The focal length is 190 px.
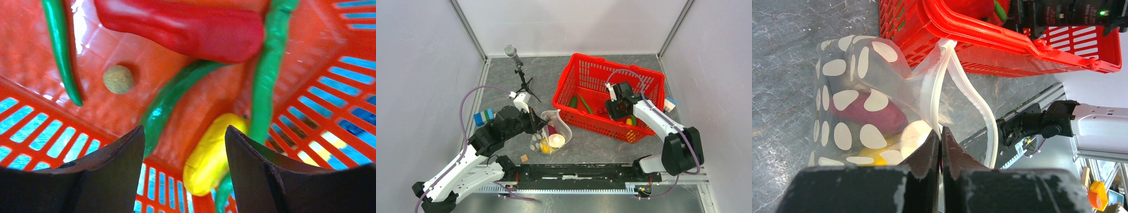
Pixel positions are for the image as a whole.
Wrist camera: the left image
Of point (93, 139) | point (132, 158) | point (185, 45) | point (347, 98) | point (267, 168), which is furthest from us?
point (93, 139)

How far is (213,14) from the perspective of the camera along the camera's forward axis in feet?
0.490

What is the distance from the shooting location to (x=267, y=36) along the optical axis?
0.574 feet

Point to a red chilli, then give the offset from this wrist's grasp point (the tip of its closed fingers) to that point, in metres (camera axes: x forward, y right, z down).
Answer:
[186,28], offset (-0.003, 0.001, -0.077)

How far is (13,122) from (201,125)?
186 mm

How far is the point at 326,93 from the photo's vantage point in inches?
7.75

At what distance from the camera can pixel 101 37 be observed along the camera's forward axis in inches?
7.21

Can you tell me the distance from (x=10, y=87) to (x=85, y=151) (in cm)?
9.8

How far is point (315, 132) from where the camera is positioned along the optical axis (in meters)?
0.185

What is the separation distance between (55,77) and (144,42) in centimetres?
10.0

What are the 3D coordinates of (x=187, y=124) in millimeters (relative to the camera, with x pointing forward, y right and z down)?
(237, 0, 21)

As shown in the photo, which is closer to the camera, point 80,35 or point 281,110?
point 80,35

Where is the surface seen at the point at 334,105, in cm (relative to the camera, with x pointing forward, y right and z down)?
(18.4, 14.3, -0.2)

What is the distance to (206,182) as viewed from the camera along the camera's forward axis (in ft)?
0.729

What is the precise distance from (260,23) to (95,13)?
0.147 meters

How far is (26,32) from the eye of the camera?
0.176 metres

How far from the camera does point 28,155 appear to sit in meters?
0.157

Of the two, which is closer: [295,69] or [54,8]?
[54,8]
